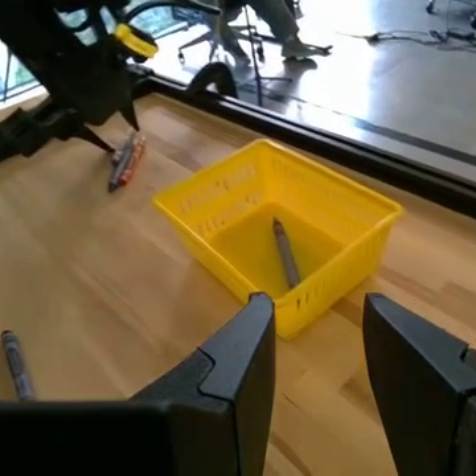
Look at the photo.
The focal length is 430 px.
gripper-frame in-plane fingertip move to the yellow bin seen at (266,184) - left by 1.1 in and down by 1.3 in
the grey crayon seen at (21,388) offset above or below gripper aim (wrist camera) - down by 5.2 in
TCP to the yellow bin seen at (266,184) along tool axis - 10.8 in
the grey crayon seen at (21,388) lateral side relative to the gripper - left
